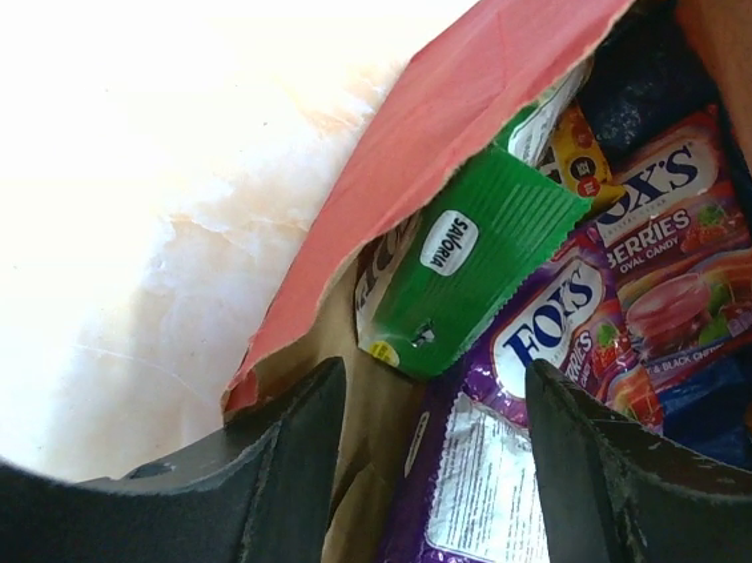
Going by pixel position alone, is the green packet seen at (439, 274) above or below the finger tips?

The green packet seen at (439, 274) appears above the finger tips in the image.

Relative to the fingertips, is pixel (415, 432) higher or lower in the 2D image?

In the 2D image, pixel (415, 432) appears lower than the fingertips.

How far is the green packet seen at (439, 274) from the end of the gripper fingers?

It measures 32 millimeters.

